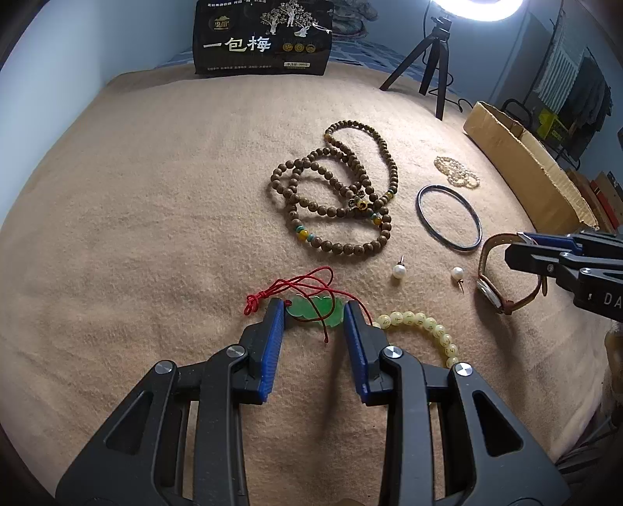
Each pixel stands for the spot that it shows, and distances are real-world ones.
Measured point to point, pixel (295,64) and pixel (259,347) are 427 millimetres apart.
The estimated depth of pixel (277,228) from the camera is 148 millimetres.
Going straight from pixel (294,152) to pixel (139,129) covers 191 millimetres.
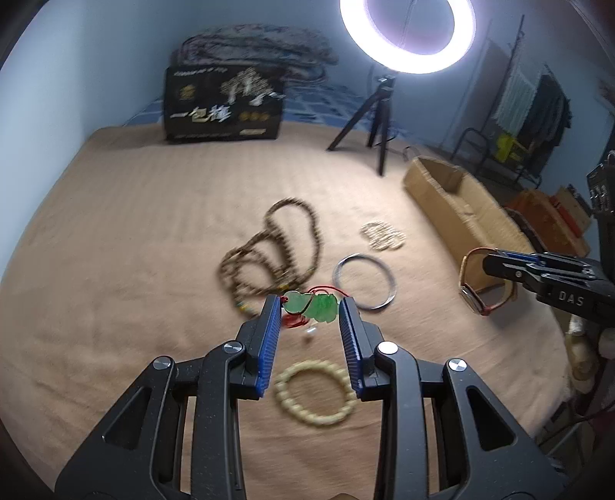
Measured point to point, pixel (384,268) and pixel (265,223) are 151 millimetres apart.
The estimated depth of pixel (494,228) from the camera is 357 millimetres.
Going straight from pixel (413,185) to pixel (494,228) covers 193 millimetres.
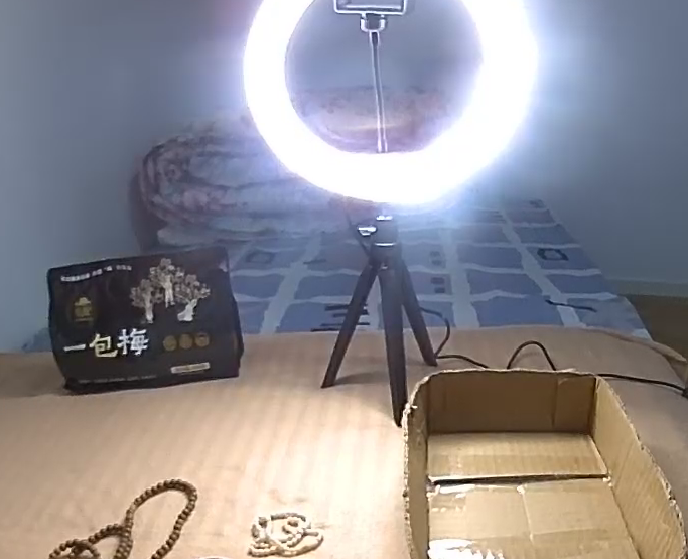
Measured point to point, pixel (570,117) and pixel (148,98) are 1155 millimetres apart.
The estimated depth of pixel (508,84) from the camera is 525 millimetres.
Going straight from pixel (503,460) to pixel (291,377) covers 291 millimetres.
